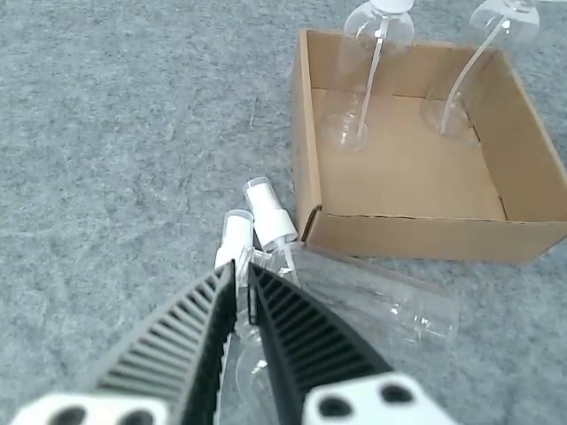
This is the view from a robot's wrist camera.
please estimate depth for pixel (183, 341)
I need it in m.

0.095

What is the distance between the camera and pixel (158, 223) in m?

0.300

dist pixel (356, 290) to pixel (171, 215) in m?

0.149

What depth does the camera see pixel (109, 235) at in m?

0.292

Taking depth into account, what's the distance between pixel (109, 235) and pixel (43, 258) in m?

0.044

the depth at pixel (356, 290) in m?

0.280

